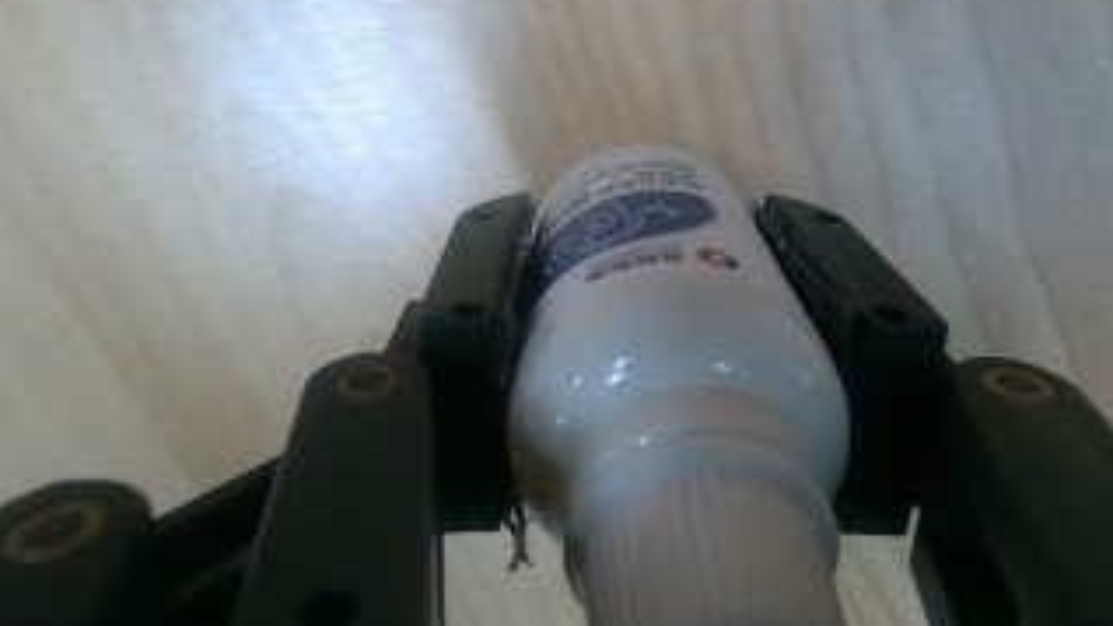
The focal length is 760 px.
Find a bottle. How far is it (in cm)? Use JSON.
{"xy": [670, 333], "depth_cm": 7.0}
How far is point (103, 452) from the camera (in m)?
0.14
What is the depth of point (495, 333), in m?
0.08
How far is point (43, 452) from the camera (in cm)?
14.3
